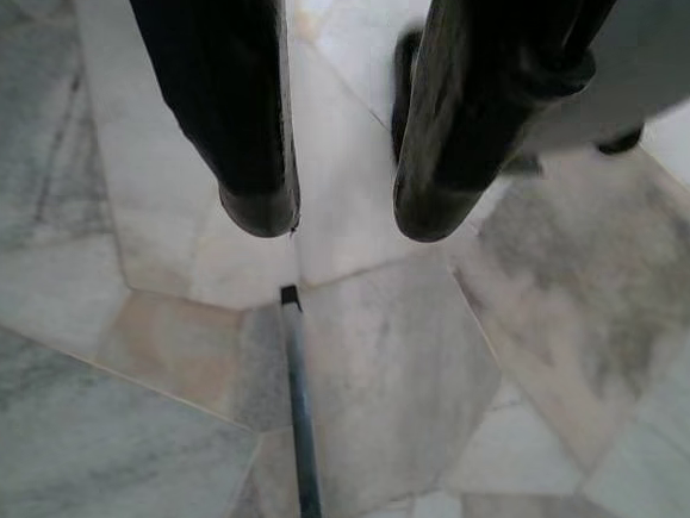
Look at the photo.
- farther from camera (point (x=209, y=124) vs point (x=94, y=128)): Point (x=94, y=128).
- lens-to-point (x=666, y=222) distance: 712 mm.
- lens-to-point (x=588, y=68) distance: 60 mm.
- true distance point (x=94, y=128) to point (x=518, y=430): 718 mm.
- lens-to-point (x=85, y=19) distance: 606 mm.
